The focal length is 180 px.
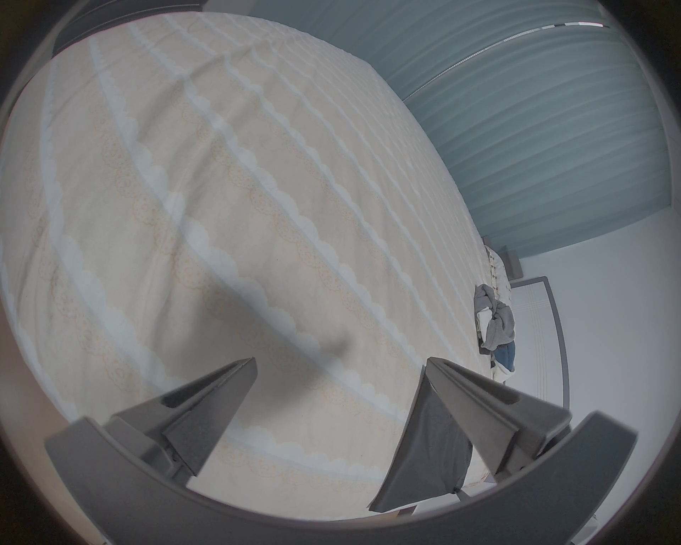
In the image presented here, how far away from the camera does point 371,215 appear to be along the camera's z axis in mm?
233

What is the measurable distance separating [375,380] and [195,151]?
0.27 m

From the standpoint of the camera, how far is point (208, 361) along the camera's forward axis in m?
0.09

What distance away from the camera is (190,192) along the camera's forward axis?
0.10 m

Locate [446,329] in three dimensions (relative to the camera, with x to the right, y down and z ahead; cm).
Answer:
(20.7, 11.0, 31.7)

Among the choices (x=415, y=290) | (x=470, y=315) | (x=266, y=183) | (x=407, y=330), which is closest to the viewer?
(x=266, y=183)

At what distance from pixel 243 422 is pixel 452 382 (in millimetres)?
124

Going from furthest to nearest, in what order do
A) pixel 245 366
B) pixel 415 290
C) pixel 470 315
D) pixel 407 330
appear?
pixel 470 315
pixel 415 290
pixel 407 330
pixel 245 366

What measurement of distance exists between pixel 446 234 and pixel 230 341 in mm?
520

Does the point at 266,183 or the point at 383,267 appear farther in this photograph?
the point at 383,267

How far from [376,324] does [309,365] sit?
8.9cm

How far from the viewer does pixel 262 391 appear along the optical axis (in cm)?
10.5

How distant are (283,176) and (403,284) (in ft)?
0.64

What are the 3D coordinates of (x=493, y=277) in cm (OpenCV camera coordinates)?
(102.7, 3.3, 100.6)

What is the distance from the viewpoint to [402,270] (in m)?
0.25

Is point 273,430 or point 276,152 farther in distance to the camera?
point 276,152

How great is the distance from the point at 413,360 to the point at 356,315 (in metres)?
0.12

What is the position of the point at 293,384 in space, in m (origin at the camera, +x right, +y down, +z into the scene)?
(-0.034, 0.082, 0.120)

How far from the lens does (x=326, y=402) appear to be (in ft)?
0.43

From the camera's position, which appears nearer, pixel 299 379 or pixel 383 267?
pixel 299 379

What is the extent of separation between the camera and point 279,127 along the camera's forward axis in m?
0.17

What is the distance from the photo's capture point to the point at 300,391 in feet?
0.40

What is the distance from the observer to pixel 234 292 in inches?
4.38
